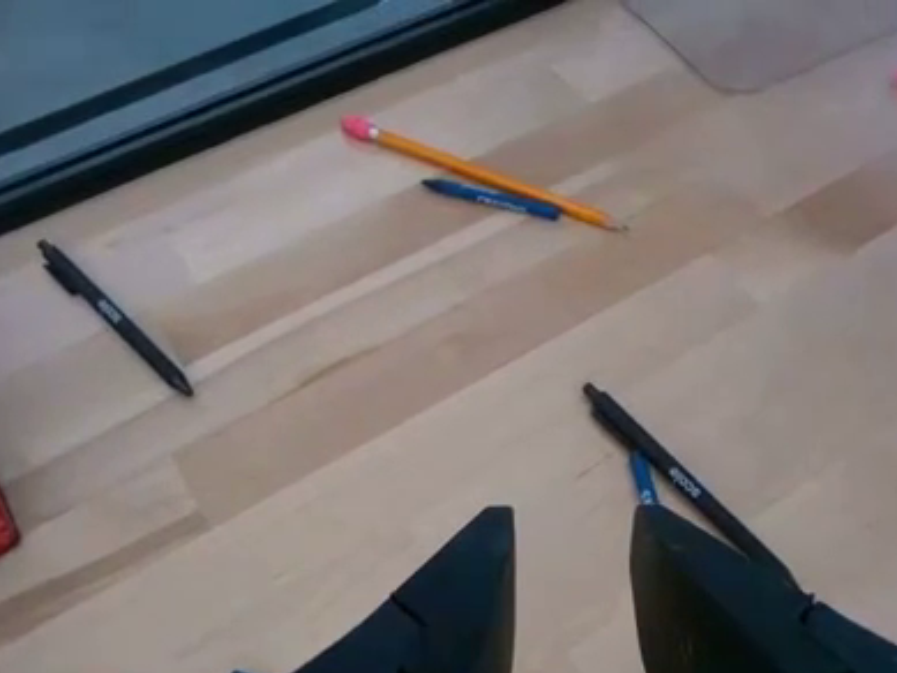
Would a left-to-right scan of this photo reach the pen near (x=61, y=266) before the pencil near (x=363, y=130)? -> yes
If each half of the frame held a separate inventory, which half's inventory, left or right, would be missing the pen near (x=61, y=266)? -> right
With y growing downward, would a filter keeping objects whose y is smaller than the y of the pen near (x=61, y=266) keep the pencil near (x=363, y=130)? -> yes
